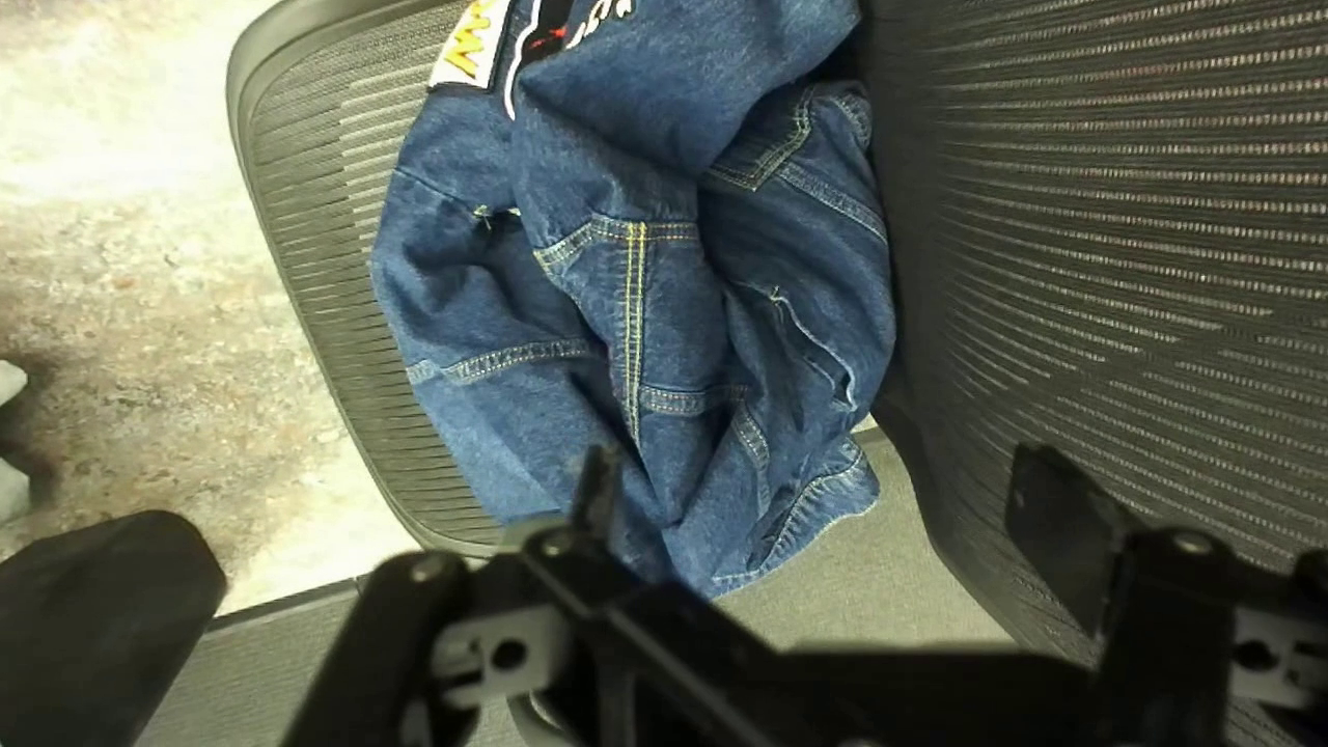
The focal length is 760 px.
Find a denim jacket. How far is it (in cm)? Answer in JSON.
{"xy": [623, 301], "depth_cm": 42.4}
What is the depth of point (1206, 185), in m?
0.26
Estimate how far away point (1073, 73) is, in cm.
30.3
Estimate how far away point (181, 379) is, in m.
1.12
